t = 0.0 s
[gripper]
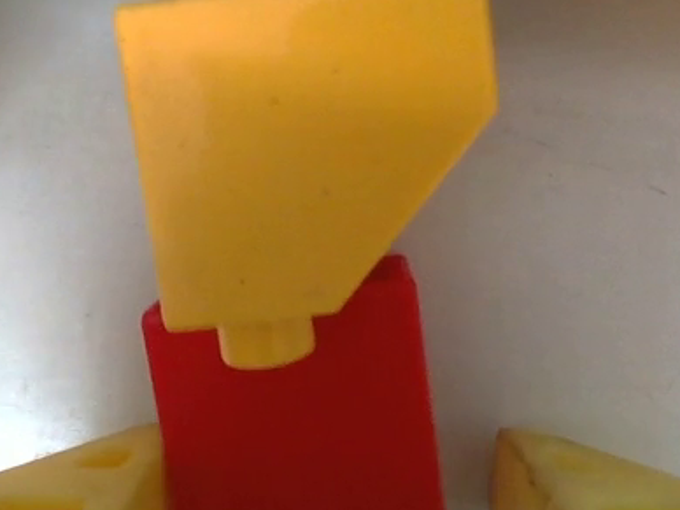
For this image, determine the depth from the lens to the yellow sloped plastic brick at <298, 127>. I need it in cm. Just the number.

5.8

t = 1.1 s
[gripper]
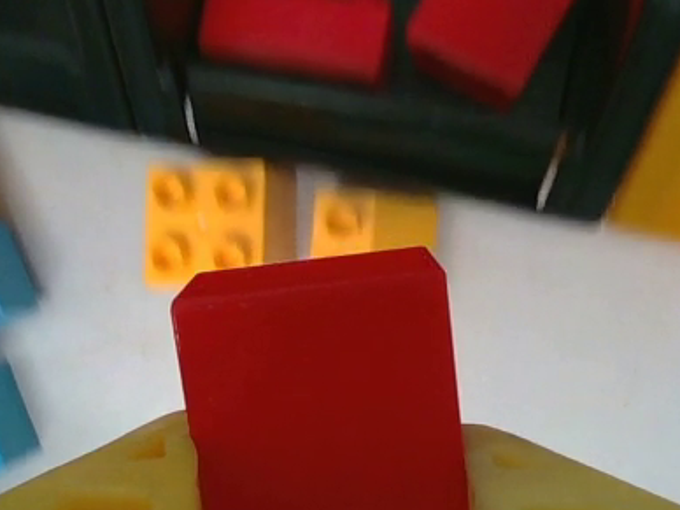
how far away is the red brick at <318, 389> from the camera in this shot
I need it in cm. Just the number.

7.8

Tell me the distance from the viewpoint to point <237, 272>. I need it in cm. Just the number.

8.5

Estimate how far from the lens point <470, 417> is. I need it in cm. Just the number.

20.2

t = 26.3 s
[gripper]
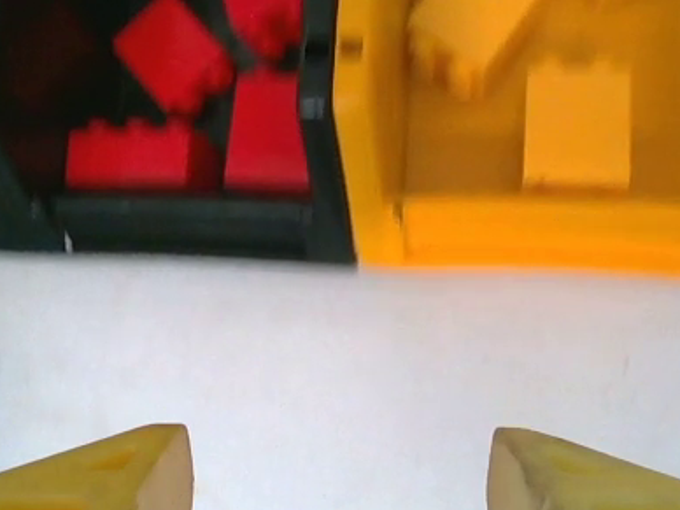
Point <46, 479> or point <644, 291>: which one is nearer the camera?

point <46, 479>

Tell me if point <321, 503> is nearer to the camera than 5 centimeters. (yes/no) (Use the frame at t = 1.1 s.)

no

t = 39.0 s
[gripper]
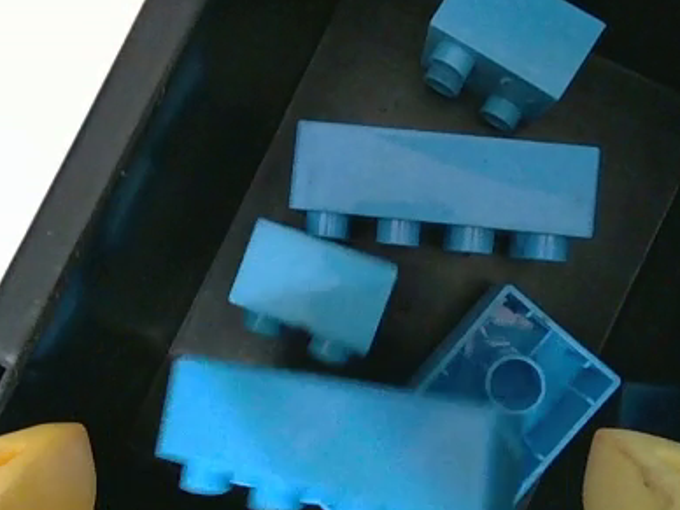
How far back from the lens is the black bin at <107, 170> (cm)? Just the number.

10.5

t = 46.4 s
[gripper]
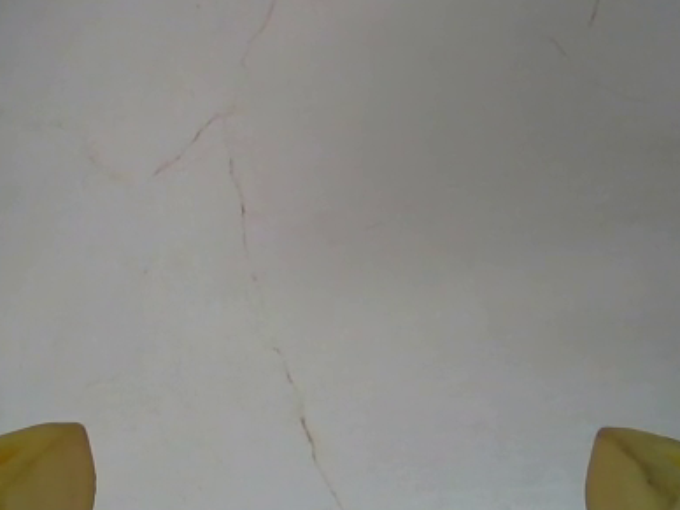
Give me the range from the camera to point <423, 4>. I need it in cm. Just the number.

19.9

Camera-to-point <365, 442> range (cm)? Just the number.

21.0

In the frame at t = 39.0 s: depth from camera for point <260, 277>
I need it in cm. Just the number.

14.3

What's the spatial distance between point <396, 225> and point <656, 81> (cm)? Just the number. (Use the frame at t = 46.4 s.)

7.9

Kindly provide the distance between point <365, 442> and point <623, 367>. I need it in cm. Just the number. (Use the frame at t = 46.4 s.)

7.8

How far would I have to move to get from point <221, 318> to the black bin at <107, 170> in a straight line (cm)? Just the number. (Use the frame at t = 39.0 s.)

7.9

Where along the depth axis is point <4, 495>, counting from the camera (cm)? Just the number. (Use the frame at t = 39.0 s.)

7.2

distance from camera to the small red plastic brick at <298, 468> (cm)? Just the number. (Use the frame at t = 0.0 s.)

8.0

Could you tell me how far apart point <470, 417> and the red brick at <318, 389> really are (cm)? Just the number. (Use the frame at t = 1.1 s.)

13.5

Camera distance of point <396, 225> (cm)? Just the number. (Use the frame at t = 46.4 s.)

20.4

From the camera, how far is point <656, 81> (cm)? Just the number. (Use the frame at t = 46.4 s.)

16.7

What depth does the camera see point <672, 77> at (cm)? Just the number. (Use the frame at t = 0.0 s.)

8.6

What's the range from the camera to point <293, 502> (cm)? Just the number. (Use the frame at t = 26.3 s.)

25.3

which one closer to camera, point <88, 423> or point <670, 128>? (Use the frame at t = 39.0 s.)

point <88, 423>

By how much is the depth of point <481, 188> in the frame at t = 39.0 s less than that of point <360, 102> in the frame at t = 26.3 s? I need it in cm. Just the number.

4.2

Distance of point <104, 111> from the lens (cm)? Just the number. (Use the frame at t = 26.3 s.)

27.4

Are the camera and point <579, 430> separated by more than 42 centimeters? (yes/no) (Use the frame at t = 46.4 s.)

no

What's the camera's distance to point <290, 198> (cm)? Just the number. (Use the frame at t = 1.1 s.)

19.9

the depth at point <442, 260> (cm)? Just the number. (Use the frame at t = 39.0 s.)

17.4

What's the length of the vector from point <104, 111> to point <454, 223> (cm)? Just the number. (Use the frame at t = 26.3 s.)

15.2

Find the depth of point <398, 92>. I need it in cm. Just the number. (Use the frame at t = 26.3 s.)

22.9

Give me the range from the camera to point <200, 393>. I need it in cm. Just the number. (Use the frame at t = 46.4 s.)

24.4

